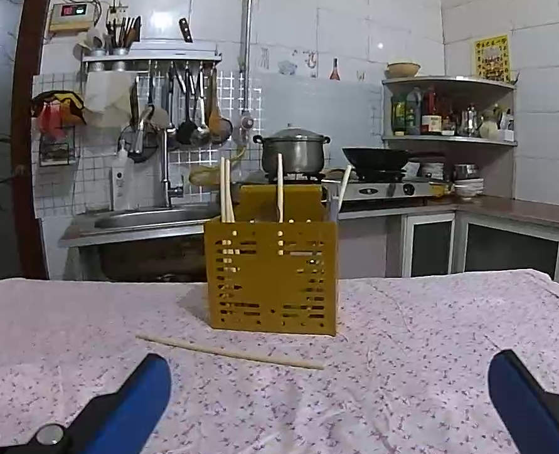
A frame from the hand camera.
Looking at the surface at 191,343 and the surface at 51,263, what sits nearer the lens is the surface at 191,343.
The range from the camera to the surface at 175,76 is 1.49 m.
The estimated distance from the surface at 175,76 to the surface at 160,45 is 0.18 m.
The surface at 191,343 and the surface at 187,401 sit about 0.10 m from each other.
The surface at 138,412 lies at roughly 0.09 m from the camera.
The distance between the lens and the surface at 187,401 is 0.30 m.
